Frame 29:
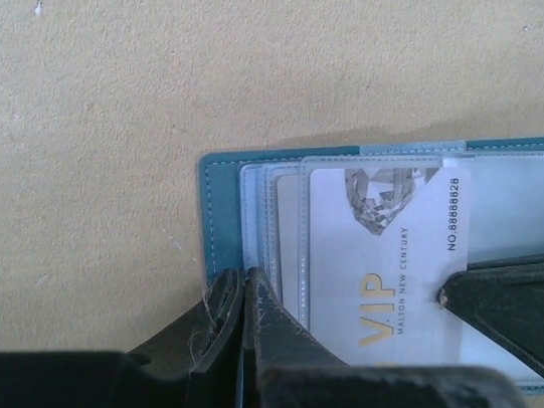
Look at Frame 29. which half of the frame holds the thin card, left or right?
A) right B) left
A

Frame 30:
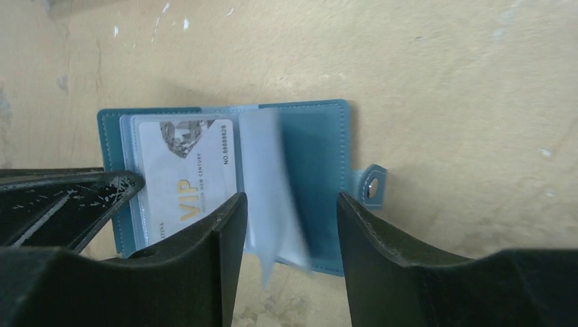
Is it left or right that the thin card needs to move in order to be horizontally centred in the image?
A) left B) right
B

